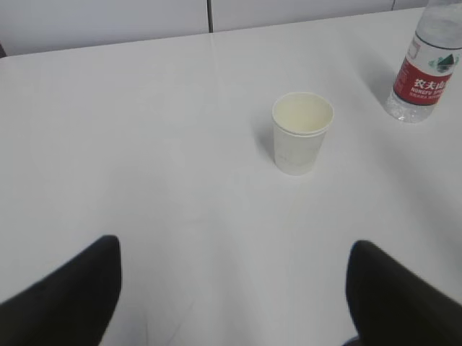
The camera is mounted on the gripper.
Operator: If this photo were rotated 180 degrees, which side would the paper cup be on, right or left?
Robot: left
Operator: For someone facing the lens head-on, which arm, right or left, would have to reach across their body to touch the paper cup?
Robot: right
